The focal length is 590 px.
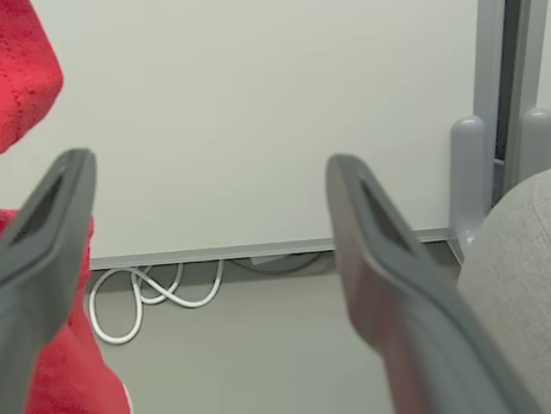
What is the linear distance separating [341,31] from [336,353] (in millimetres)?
391

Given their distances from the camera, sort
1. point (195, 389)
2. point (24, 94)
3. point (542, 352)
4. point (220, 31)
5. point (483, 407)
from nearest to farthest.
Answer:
point (483, 407) < point (24, 94) < point (542, 352) < point (220, 31) < point (195, 389)

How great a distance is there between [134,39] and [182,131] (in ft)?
0.421

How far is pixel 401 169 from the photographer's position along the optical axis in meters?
0.752

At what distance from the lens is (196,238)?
31.65 inches

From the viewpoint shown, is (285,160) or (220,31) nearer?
(220,31)

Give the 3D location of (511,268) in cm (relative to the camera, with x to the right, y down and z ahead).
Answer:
(15.0, 3.8, 39.5)

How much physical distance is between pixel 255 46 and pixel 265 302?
0.362m

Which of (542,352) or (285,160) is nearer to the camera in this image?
(542,352)

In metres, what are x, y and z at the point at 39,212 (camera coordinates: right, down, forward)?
(-0.037, 0.001, 0.089)

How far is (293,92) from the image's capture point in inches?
27.11

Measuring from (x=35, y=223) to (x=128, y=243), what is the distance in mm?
740

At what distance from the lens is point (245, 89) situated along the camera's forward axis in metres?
0.685

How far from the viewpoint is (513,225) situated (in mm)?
416

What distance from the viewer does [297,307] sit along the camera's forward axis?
821 mm

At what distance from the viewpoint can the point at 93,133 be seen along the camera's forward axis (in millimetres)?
710

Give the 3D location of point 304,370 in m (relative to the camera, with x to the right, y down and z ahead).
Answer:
(0.033, 0.196, 0.734)

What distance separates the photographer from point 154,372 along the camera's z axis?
748 millimetres

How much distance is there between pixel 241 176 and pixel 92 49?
0.805ft

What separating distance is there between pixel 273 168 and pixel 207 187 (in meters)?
0.091

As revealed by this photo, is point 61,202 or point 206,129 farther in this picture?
point 206,129

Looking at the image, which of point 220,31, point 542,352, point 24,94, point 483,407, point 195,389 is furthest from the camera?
point 195,389

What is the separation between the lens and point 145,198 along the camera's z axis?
30.17 inches
